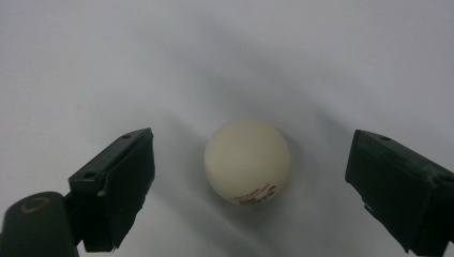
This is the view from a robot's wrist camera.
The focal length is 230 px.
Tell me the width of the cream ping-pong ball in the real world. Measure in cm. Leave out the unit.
4
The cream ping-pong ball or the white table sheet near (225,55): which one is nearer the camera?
cream ping-pong ball
